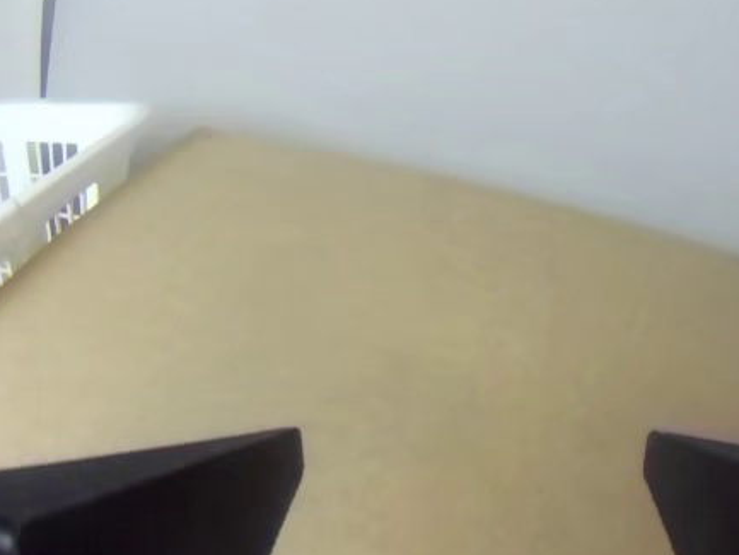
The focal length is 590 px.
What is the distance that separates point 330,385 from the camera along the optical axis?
0.299 meters

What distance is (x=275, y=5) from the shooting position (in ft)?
2.294

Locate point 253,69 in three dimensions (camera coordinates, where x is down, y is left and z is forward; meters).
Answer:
(-0.276, 0.162, 0.746)

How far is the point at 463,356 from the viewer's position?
33.6cm

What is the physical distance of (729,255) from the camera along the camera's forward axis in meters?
0.540

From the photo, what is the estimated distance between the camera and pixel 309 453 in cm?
25.9

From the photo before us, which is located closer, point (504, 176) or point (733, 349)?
point (733, 349)

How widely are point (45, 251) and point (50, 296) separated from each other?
0.175 feet

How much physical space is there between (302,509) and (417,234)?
266 millimetres

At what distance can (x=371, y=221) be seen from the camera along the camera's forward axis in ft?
1.519

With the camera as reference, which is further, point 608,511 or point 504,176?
point 504,176

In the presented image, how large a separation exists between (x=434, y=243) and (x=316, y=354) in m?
0.167

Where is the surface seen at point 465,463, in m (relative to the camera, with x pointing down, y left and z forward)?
(0.087, -0.043, 0.264)

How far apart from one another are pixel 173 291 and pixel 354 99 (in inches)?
18.34

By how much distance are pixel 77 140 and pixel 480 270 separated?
16.64 inches

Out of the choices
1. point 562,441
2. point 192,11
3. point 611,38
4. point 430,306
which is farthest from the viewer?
point 192,11

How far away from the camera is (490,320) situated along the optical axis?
37.0cm

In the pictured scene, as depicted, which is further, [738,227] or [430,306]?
[738,227]

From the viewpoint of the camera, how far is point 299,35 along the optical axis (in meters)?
0.712

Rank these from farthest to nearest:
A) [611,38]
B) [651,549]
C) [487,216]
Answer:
1. [611,38]
2. [487,216]
3. [651,549]

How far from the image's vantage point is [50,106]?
537 millimetres

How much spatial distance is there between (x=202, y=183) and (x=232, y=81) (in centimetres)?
34.1

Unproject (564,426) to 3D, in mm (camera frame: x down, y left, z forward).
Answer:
(80, -102, 295)
